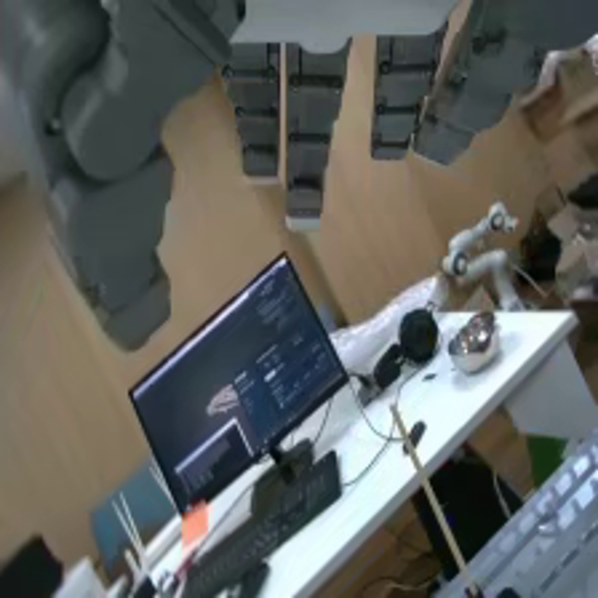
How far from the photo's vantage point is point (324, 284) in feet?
9.256

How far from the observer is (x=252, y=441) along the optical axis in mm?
1005

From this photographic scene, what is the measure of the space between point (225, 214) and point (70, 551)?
2.097 m

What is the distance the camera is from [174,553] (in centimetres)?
113.8

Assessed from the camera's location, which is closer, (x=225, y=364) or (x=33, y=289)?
(x=225, y=364)

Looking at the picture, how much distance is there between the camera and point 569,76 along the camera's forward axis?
8.942 feet

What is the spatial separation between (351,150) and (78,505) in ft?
8.802

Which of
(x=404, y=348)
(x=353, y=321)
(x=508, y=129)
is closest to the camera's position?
(x=404, y=348)

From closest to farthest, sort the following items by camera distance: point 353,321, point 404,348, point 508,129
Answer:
1. point 404,348
2. point 353,321
3. point 508,129

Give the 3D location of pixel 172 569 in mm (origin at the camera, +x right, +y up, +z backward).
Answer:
(-382, -600, -1060)

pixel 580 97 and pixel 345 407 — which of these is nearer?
pixel 345 407

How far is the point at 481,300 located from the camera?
2178mm

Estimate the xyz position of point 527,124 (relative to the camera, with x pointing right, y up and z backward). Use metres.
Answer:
(1.889, 1.101, -3.052)

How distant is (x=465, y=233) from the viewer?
258.2 centimetres

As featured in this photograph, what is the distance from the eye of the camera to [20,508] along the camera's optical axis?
252.0 centimetres

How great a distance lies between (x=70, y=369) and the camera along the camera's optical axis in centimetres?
257.7

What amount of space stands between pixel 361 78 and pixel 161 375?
219.3cm

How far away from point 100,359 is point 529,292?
3179 millimetres

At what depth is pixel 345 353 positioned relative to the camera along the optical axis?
1052mm

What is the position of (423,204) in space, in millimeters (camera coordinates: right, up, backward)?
(853, 500, -2591)

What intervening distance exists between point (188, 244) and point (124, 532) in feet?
5.020

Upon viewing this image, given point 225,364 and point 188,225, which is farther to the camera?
point 188,225

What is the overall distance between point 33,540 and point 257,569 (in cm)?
82.2
